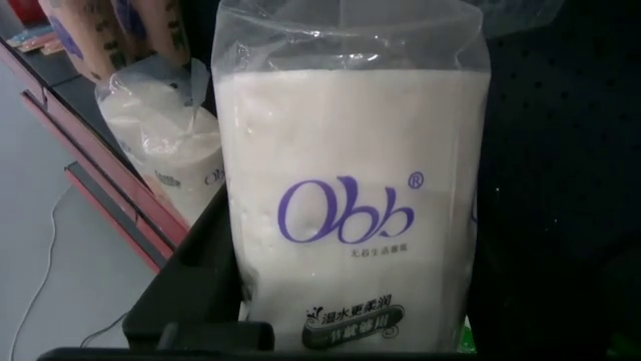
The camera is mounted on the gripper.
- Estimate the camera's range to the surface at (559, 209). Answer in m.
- 0.387 m
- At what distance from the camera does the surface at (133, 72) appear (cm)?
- 34.6 cm
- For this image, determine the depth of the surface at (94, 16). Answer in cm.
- 50.8 cm
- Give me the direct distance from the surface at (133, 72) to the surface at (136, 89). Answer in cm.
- 2.9 cm
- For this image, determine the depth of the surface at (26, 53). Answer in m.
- 0.653 m
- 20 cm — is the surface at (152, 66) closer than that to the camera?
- no
